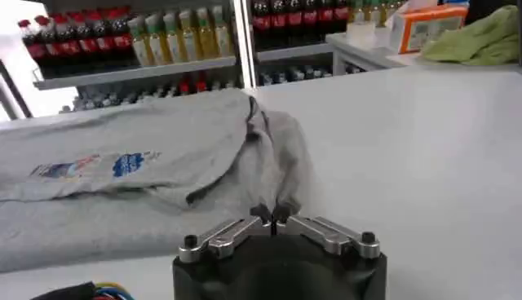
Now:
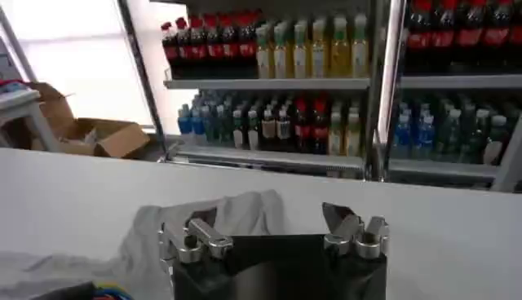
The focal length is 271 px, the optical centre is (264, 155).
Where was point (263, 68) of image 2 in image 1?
[142, 58]
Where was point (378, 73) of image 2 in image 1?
[238, 49]
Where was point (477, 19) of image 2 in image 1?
[296, 5]
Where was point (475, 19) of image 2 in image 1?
[295, 6]
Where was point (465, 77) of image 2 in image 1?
[299, 47]
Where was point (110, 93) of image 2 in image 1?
out of view
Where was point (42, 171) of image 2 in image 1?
out of view
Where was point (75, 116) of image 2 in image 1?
out of view
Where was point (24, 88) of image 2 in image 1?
out of view
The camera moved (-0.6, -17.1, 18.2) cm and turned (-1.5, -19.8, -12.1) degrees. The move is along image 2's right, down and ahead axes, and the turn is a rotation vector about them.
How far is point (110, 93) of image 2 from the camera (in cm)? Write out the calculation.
Same point in image 1: out of view, so can't triangulate
Estimated depth: about 224.7 cm
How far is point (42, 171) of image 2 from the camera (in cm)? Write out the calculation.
Same point in image 1: out of view, so can't triangulate
Estimated depth: about 45.4 cm
